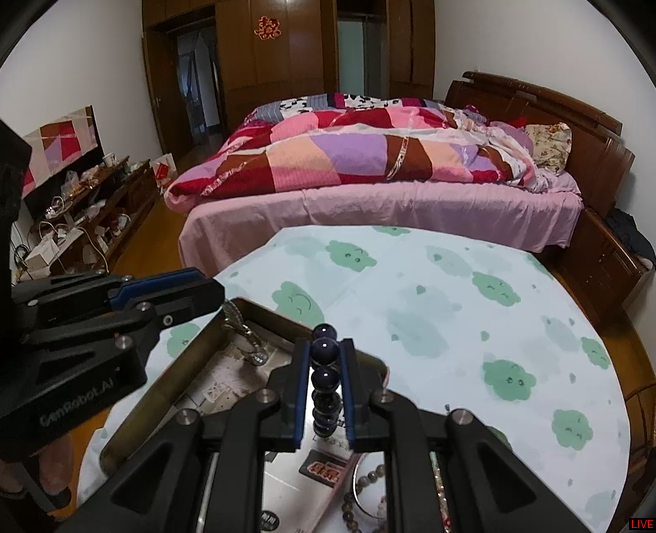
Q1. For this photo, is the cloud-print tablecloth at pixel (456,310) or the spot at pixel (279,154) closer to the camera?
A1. The cloud-print tablecloth at pixel (456,310) is nearer.

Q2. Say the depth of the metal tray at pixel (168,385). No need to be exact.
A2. Maybe 6 inches.

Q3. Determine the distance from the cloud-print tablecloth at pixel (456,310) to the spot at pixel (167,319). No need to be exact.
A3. The distance is about 11 inches.

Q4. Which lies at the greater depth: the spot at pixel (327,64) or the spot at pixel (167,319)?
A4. I'd go with the spot at pixel (327,64).

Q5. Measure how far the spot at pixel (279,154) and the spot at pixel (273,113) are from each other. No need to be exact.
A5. Estimated: 36 inches.

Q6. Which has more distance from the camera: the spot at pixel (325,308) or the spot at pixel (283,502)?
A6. The farther one is the spot at pixel (325,308).

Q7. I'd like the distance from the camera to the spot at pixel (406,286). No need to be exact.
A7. Around 11 inches.

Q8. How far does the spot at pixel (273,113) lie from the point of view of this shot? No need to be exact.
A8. The camera is 57 inches from the spot at pixel (273,113).

